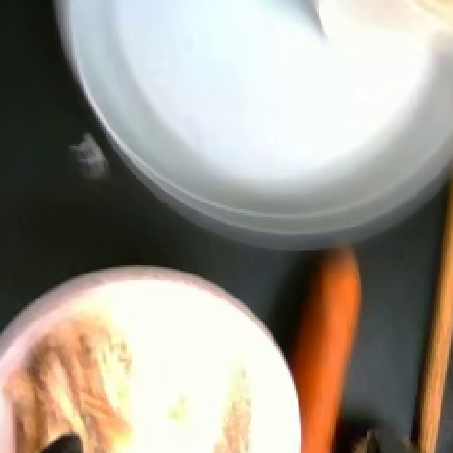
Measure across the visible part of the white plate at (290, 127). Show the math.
Physical size ~ 18.7 cm
Edges: (59, 9), (446, 171)
Size in pixels = sqrt((446 - 59)**2 + (171 - 9)**2) = 420 px
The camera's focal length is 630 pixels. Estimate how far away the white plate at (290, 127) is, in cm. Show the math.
Depth = focal length * physical size / size in pixels = 630 * 18.7 / 420 = 28.1 cm
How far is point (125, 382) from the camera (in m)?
0.242
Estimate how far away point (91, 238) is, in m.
0.268
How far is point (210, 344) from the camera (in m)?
0.242
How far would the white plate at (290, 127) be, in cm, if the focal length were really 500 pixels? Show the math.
Depth = focal length * physical size / size in pixels = 500 * 18.7 / 420 = 22.3 cm
